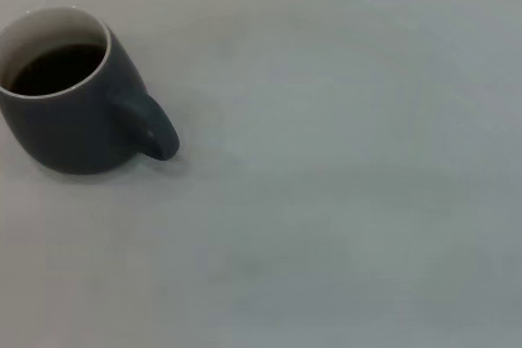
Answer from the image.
How much jaw opening does the cup seen at (x=72, y=123) require?
[1] 20.7 cm
[2] 4.6 cm
[3] 9.7 cm
=> [3]
